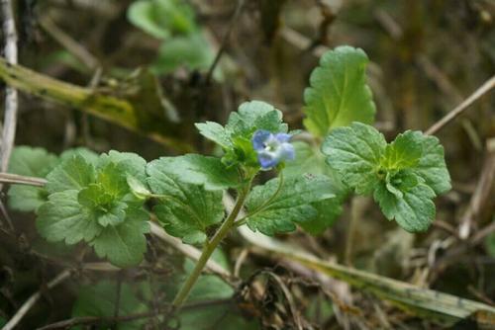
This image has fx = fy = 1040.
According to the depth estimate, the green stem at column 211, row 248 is 21.3 centimeters from the camera.
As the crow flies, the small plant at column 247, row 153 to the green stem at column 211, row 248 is 2.4 centimeters.
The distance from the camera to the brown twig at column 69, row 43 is 31.5 centimeters.
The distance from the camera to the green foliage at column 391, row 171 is 21.7 centimeters.
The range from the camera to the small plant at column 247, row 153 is 20.0 centimeters.
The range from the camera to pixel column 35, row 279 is 24.4 centimeters.
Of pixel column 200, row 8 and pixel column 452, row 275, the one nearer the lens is pixel column 452, row 275.
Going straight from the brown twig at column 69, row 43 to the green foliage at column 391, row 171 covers 13.5 centimeters.
